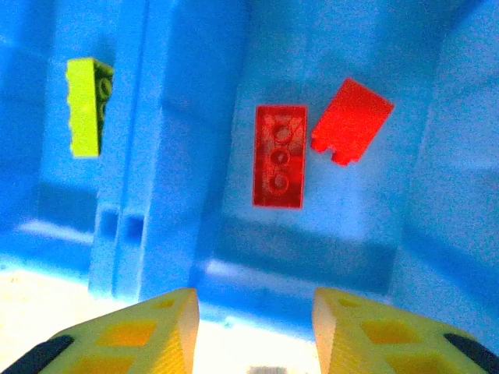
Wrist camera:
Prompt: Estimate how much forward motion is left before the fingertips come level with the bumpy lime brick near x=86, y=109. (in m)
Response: Along the gripper's pointing direction, the bumpy lime brick near x=86, y=109 lies ahead of the fingertips by 0.133 meters.

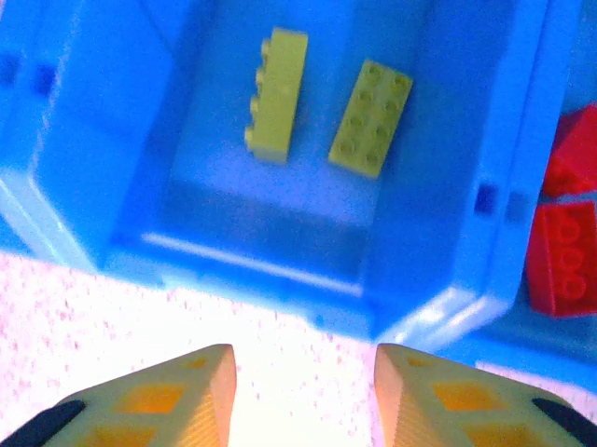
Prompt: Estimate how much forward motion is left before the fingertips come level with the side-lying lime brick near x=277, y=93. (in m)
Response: Along the gripper's pointing direction, the side-lying lime brick near x=277, y=93 lies ahead of the fingertips by 0.137 meters.

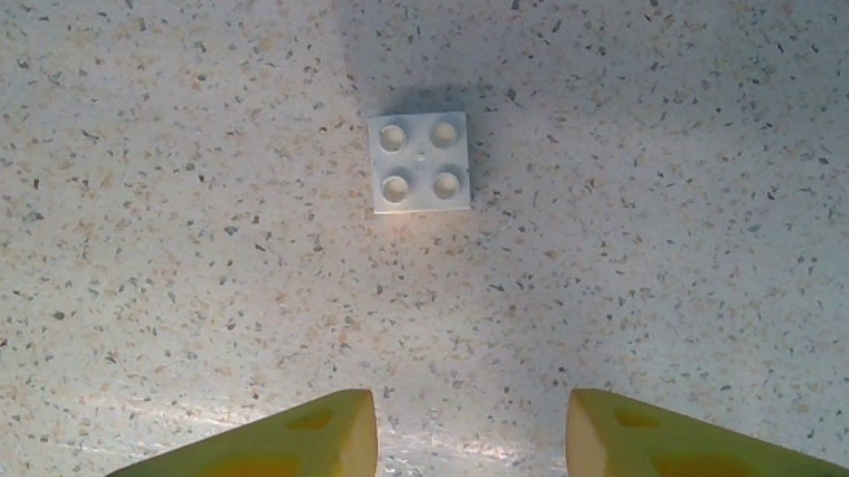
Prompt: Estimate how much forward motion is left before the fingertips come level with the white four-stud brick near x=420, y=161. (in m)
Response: Along the gripper's pointing direction, the white four-stud brick near x=420, y=161 lies ahead of the fingertips by 0.111 meters.

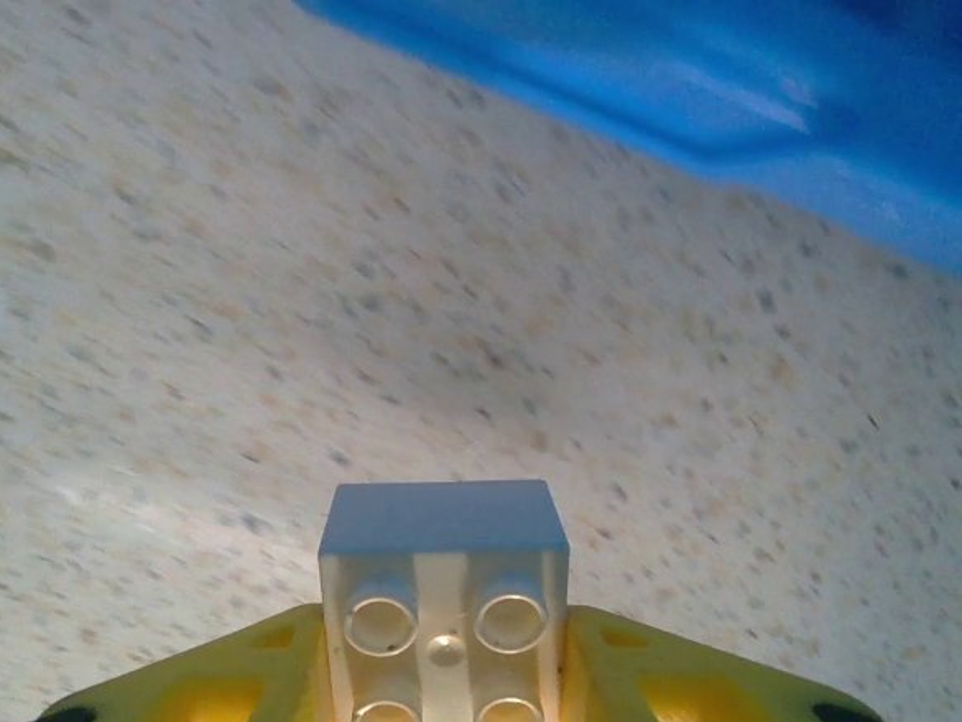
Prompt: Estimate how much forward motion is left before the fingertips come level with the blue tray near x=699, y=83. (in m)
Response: Along the gripper's pointing direction, the blue tray near x=699, y=83 lies ahead of the fingertips by 0.019 meters.

